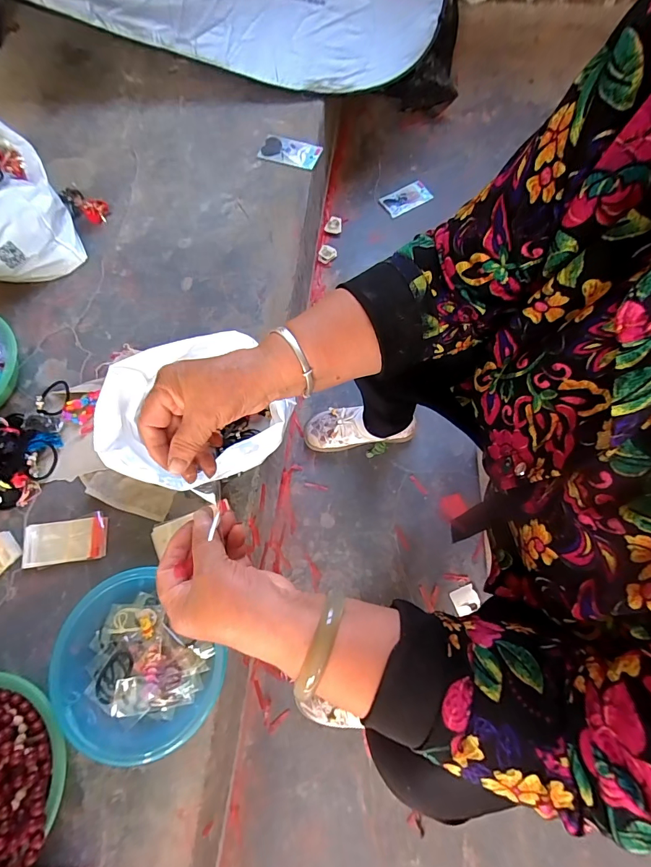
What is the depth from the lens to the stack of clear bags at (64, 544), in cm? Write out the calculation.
Opposite edges: (22, 547), (107, 534)
True size across the view ≈ 13.7 cm
Size in pixels = √((107 − 22)² + (547 − 534)²) = 86 px
Focal length ≈ 390 px
Distance = focal length × true size / size in pixels = 390 × 13.7 / 86 = 62.1 cm
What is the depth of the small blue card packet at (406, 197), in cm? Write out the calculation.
Opposite edges: (384, 209), (427, 188)
True size across the view ≈ 13.4 cm
Size in pixels = √((427 − 384)² + (209 − 188)²) = 48 px
Distance = focal length × true size / size in pixels = 390 × 13.4 / 48 = 108.9 cm
